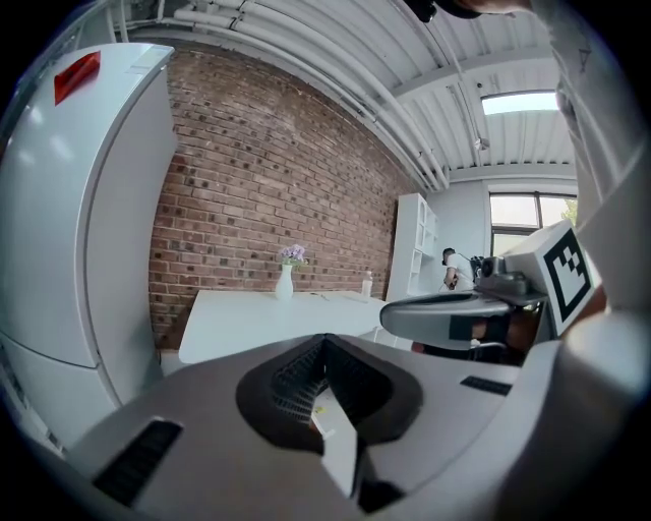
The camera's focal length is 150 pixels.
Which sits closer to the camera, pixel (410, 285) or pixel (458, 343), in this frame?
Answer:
Pixel (458, 343), it seems.
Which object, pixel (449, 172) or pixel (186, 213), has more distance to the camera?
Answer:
That's pixel (449, 172).
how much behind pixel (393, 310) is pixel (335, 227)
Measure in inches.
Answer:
Something like 44.9 inches.
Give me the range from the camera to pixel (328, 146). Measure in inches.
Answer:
Depth: 44.5 inches.
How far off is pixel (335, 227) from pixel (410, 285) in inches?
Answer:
They're about 43.7 inches apart.
